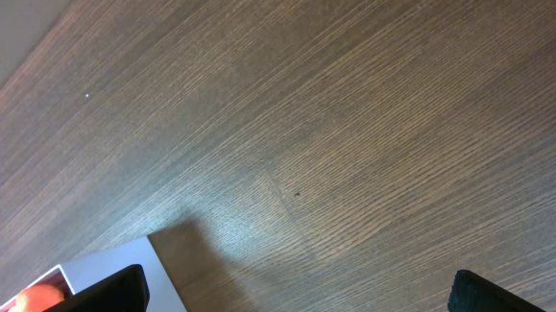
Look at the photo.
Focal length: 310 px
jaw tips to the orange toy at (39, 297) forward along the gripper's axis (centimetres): 12.2
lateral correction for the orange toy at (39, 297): left
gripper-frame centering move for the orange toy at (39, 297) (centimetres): 22.9 to the left / 14.2 down
